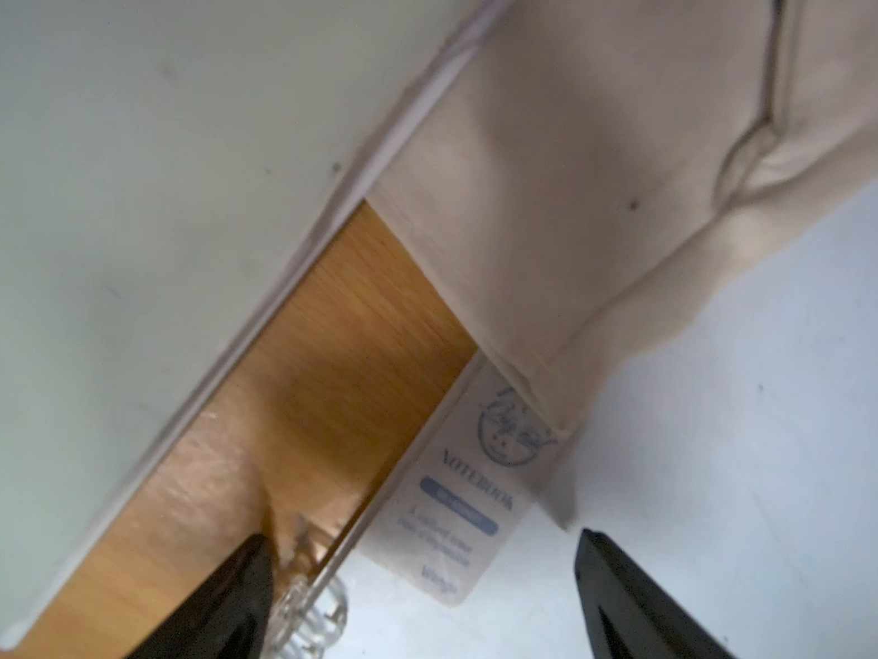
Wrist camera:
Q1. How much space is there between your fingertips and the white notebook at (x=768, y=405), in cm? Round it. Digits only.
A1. 10

